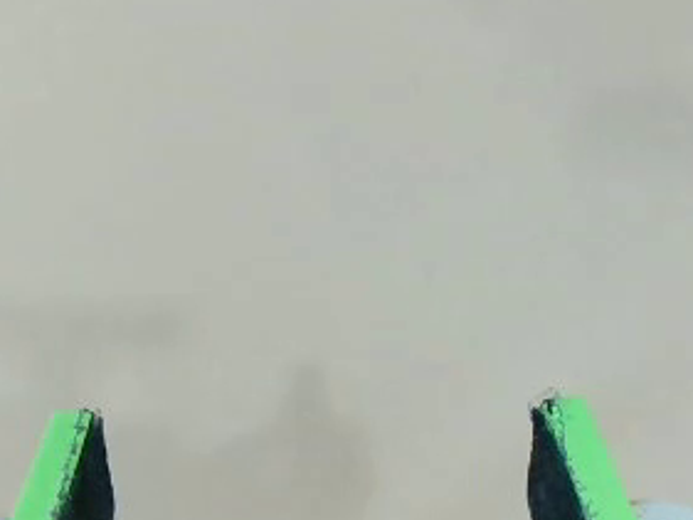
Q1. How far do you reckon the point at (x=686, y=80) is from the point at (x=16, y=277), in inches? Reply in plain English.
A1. About 10.7in, straight-line.

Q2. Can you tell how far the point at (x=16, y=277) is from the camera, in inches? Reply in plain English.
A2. The point at (x=16, y=277) sits about 12.6in away.

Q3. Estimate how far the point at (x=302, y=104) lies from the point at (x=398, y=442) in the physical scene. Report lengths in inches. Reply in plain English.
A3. Best guess: 5.1in.

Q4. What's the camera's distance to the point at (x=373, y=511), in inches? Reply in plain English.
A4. It's about 12.9in away.

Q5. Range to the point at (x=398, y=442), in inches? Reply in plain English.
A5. I'd say 12.9in.

